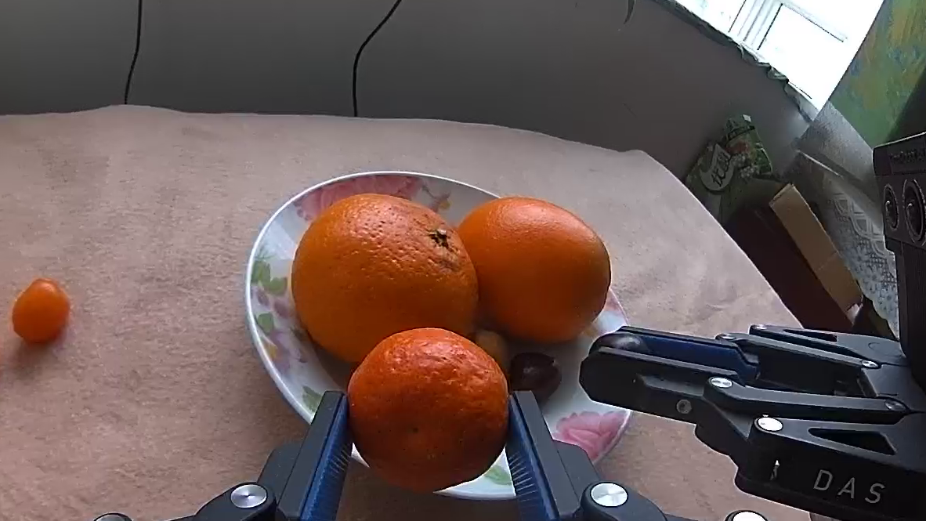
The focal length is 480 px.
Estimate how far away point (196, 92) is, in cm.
40.8
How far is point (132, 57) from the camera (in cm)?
35.6
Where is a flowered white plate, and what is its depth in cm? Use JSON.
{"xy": [262, 293], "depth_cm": 17.6}
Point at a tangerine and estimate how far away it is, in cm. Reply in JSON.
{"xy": [429, 410], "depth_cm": 10.3}
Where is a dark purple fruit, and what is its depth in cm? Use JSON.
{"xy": [533, 371], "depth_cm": 19.8}
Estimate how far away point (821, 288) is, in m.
0.64
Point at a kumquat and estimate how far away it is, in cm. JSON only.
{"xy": [41, 309], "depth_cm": 14.9}
